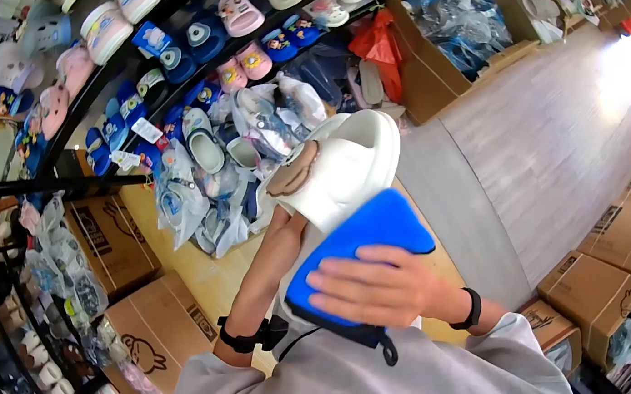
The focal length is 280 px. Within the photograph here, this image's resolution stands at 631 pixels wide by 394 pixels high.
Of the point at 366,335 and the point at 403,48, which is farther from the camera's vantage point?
the point at 403,48

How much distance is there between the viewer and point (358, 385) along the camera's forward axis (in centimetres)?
25.5

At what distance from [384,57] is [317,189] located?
95.5 cm

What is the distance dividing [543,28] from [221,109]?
1.500 meters

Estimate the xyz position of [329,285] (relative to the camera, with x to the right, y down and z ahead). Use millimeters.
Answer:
(13, 80, 243)

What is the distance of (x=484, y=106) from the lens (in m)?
1.431

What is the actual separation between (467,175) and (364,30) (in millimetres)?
1052

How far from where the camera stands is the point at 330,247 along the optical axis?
247 millimetres

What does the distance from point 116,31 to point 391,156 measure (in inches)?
18.06

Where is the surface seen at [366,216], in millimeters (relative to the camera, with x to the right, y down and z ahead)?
(45, 17, 245)

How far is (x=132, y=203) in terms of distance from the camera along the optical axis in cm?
169.3

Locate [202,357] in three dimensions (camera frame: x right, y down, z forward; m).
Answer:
(-0.186, 0.255, 0.370)

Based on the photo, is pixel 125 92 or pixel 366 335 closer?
pixel 366 335

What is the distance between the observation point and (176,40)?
1.895 feet

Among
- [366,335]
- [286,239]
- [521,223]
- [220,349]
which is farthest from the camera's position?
[521,223]

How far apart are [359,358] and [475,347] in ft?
0.674

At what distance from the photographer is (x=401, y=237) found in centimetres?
25.0

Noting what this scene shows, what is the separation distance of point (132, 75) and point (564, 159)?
255.6cm

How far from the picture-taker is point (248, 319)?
347mm

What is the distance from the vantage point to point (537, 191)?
1.481m

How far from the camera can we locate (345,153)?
0.874 feet

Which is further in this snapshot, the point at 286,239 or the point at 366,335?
the point at 286,239

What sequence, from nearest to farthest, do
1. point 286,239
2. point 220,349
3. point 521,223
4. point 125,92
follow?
point 286,239 → point 220,349 → point 125,92 → point 521,223
